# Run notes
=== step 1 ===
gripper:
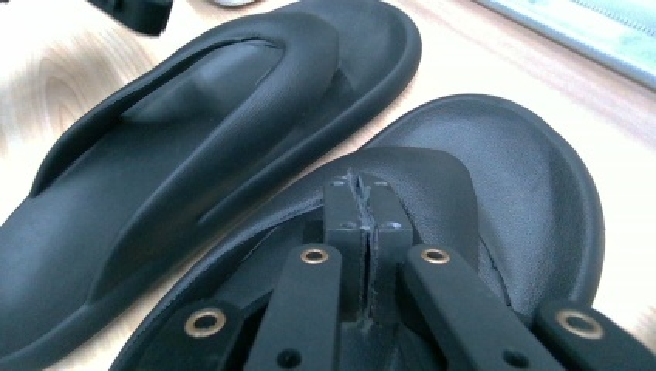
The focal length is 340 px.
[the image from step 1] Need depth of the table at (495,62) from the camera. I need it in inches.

7.5

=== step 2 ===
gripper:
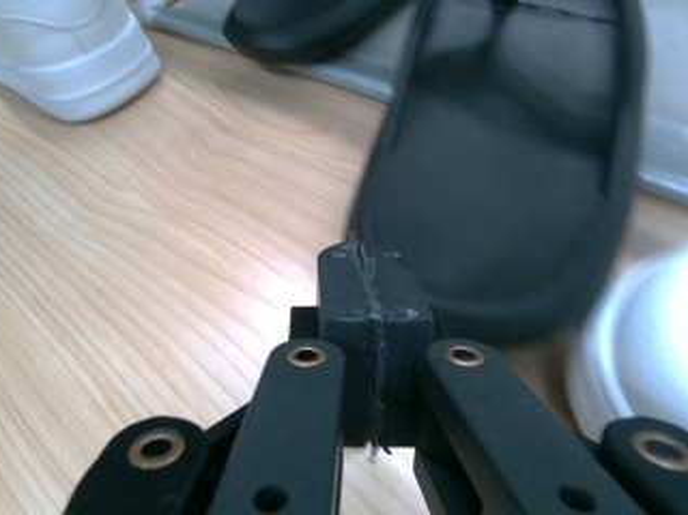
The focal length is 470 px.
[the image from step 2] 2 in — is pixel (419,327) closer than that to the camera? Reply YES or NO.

NO

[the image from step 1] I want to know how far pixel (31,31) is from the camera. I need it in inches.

12.0

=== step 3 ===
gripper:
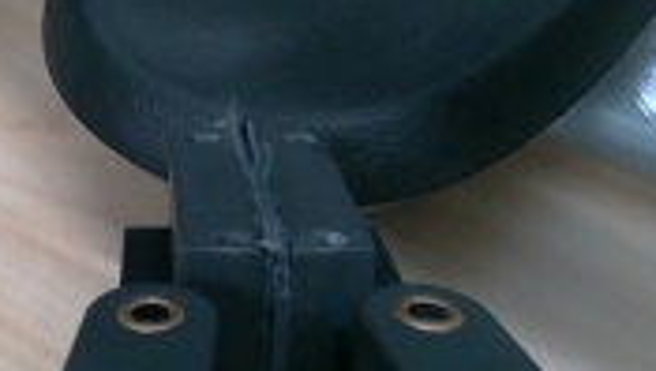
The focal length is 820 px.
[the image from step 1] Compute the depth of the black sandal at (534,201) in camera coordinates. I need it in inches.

5.0

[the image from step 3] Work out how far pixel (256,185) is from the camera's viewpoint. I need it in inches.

3.5

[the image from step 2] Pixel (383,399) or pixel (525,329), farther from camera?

pixel (525,329)

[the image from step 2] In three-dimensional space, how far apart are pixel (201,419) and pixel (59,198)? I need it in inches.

6.5

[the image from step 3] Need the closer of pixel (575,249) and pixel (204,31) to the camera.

pixel (204,31)

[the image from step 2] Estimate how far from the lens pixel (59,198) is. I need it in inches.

10.1

